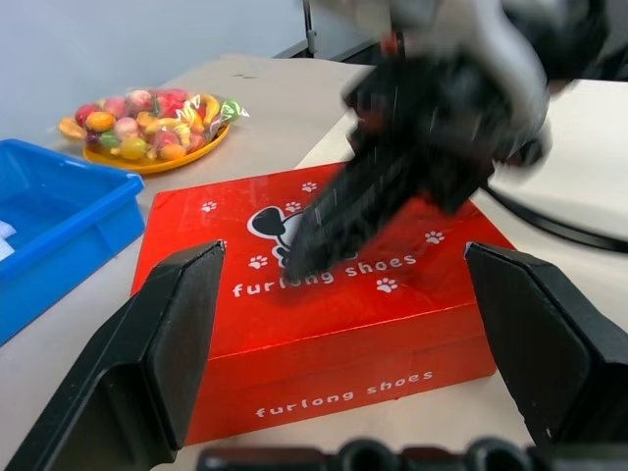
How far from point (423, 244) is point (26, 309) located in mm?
286

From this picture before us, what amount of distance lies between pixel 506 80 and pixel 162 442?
0.14 m

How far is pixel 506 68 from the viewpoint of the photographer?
128mm

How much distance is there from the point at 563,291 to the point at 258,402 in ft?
0.51

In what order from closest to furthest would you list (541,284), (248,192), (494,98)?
1. (541,284)
2. (494,98)
3. (248,192)

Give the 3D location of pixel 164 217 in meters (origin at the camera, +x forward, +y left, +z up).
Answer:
(0.240, 0.093, 0.012)

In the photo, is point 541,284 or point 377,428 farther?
point 377,428

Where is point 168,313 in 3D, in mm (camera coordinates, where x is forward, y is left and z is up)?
(67, 25, -13)

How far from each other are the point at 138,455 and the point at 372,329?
118 millimetres

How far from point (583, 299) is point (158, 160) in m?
0.44

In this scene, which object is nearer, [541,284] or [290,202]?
[541,284]

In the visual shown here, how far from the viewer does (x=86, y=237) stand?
309mm

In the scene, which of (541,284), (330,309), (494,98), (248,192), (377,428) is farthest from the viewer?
(248,192)

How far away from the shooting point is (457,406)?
0.21 metres

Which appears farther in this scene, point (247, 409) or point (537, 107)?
point (247, 409)

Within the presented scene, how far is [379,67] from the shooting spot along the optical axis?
0.15 metres

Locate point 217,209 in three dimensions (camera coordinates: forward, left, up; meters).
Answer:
(0.245, 0.060, 0.017)

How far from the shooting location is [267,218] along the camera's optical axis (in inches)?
9.22

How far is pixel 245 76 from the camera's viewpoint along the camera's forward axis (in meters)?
0.69

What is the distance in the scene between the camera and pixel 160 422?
65mm

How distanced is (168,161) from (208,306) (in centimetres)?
38.3

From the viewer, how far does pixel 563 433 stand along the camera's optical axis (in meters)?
0.07

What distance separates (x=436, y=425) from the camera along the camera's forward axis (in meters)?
0.21
